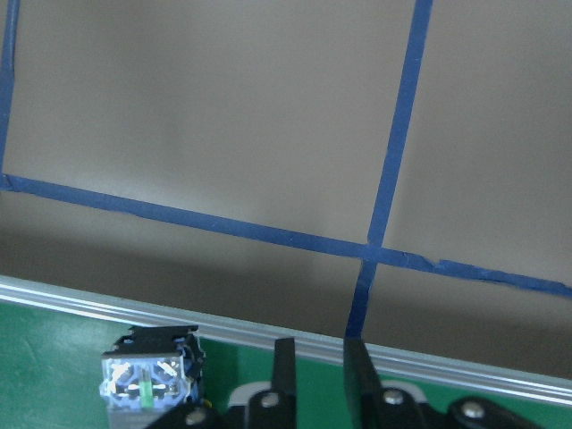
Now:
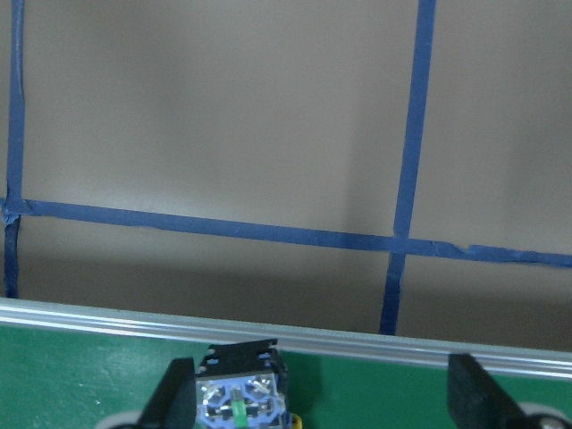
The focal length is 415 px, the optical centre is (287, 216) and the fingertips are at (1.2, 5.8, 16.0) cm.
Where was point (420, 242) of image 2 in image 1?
[392, 252]
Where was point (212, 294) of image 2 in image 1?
[182, 285]
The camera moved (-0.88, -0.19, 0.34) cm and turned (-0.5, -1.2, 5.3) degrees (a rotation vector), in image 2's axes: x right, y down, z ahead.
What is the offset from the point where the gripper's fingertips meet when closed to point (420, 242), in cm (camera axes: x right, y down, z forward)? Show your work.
Same point in image 1: (392, 252)
Lens distortion: small
Without the rotation = (392, 252) rotated by (0.5, 1.2, -5.3) degrees = (404, 238)
Parallax in x = 404 − 420 = -16 px
Pixels from centre = 404 − 287 = 117 px
Depth = (focal length × move right − pixels from centre × move ahead) ÷ parallax = (415 × (-0.88) − 117 × 0.34) ÷ (-16) = (-365.2 − 39.78) ÷ (-16) = -404.98 ÷ (-16) = 25.3 cm
Right of the camera = (x − centre x) × depth ÷ focal length = (420 − 287) × 25.3 ÷ 415 = 8.1 cm
Down from the camera = (y − centre y) × depth ÷ focal length = (242 − 216) × 25.3 ÷ 415 = 1.6 cm
Offset = (right, down, depth) − fingertips = (8.1, 1.6, 25.3) − (1.2, 5.8, 16.0) = (6.9, -4.2, 9.3) cm
Is that point where the fingertips would close? no
